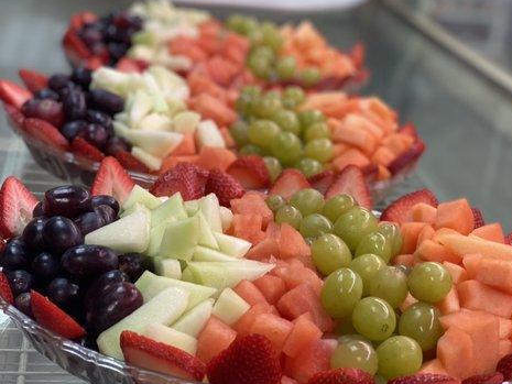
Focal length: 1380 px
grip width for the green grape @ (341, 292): 2 cm
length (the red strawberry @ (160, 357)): 4 cm
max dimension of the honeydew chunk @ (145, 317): 5 cm
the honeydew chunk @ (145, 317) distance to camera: 63 cm
